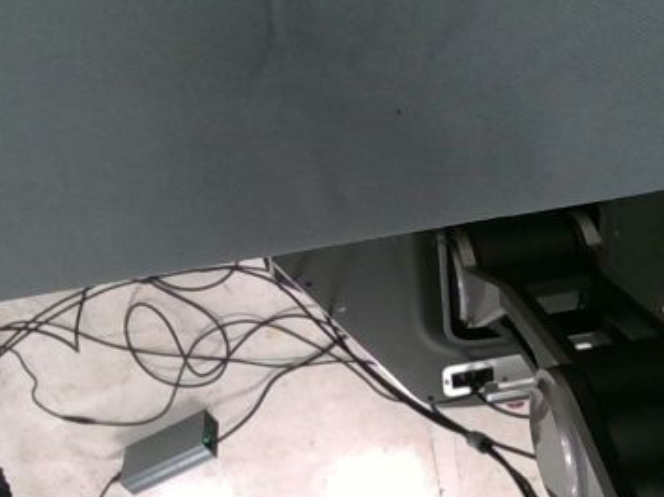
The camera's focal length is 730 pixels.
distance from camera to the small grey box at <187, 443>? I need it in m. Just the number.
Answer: 1.30
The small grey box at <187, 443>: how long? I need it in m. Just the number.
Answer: 0.20
